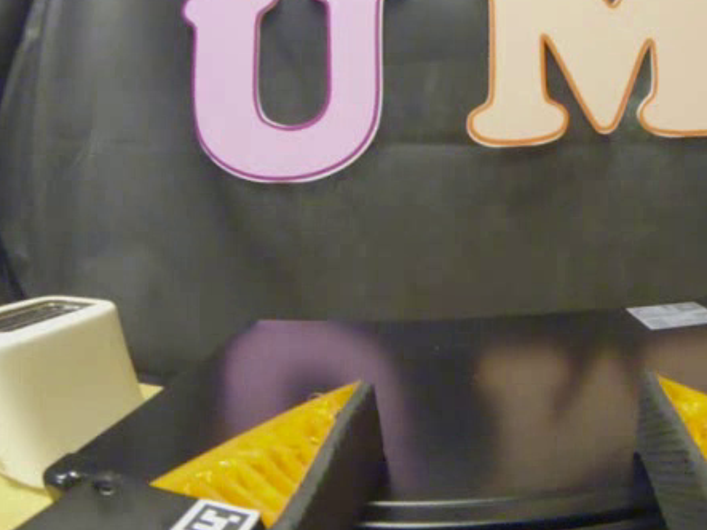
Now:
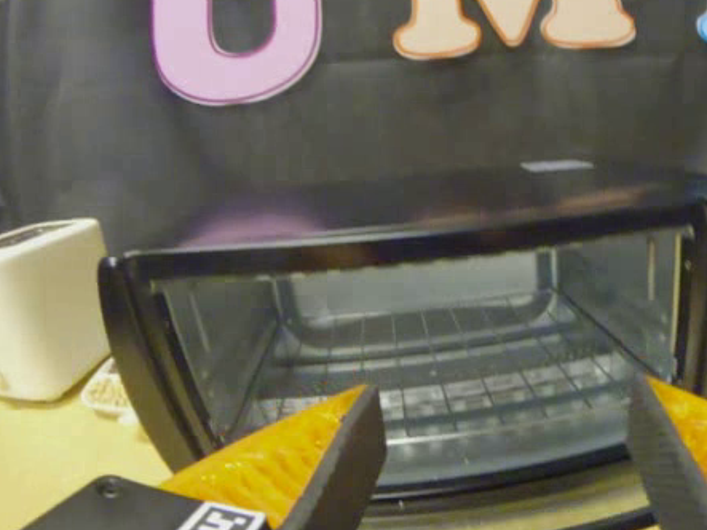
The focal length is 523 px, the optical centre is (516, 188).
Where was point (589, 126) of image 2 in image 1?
[686, 230]
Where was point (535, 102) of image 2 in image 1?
[627, 202]
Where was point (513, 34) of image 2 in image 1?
[605, 120]
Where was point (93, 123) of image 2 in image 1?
[123, 187]
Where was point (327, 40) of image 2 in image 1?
[389, 117]
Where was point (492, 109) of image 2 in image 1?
[577, 208]
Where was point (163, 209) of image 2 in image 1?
[198, 290]
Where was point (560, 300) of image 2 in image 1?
hidden
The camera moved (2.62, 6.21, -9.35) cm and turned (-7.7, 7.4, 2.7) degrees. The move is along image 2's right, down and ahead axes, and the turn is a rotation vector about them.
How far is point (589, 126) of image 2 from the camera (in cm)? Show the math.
Match in image 1: (686, 230)
Lens distortion: too large to triangulate
Estimated depth: about 72.8 cm
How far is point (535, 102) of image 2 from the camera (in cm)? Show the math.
Match in image 1: (627, 202)
Lens distortion: too large to triangulate
Estimated depth: about 70.3 cm
